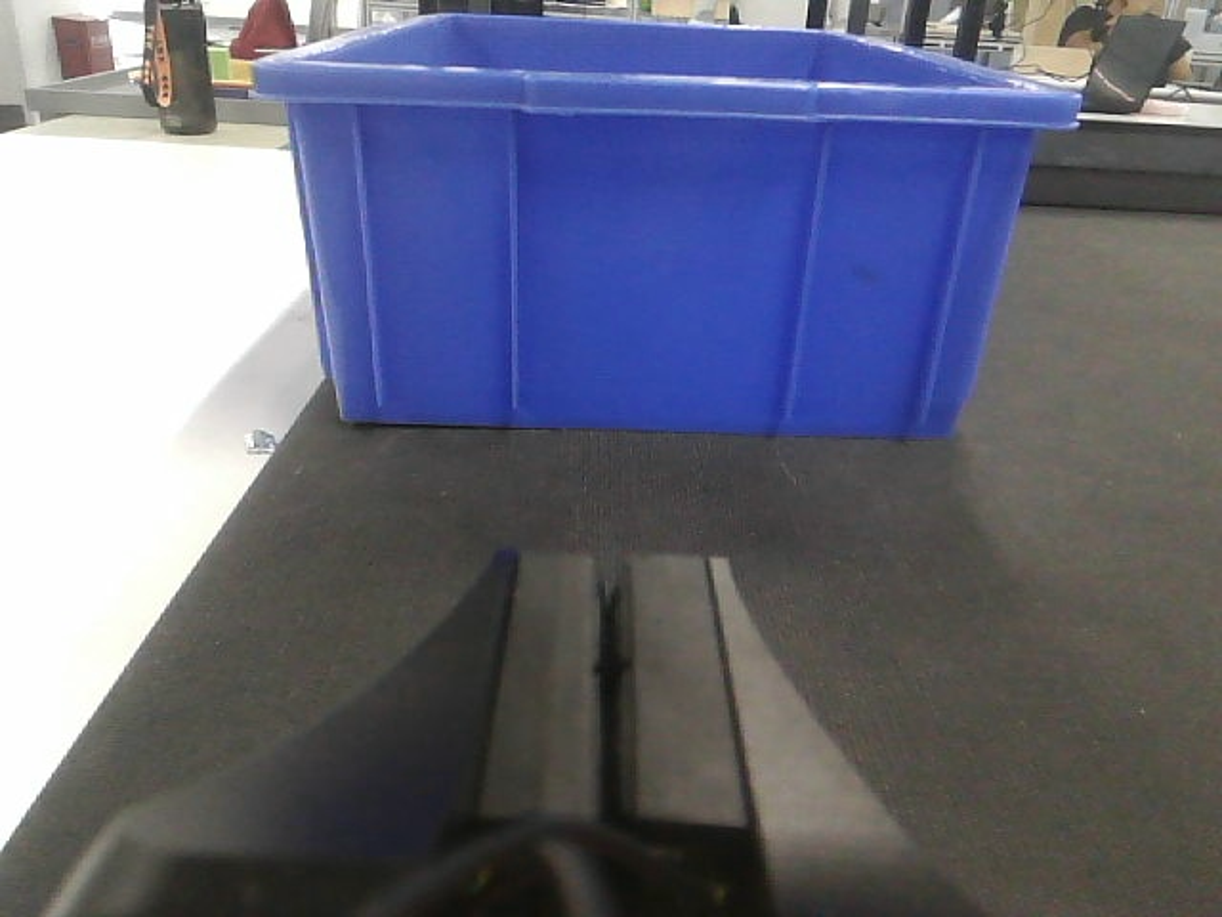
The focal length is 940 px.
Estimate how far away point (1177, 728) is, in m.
0.300
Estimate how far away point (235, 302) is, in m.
0.759
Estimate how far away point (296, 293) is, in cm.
77.7
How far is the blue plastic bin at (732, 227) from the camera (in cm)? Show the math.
True span ≈ 32.0 cm
Edge pixels: (304, 215), (1008, 235)
Span in pixels = √((1008 − 304)² + (235 − 215)²) = 704 px
Depth = focal length × true span ÷ span in pixels = 940 × 32.0 ÷ 704 = 42.7 cm
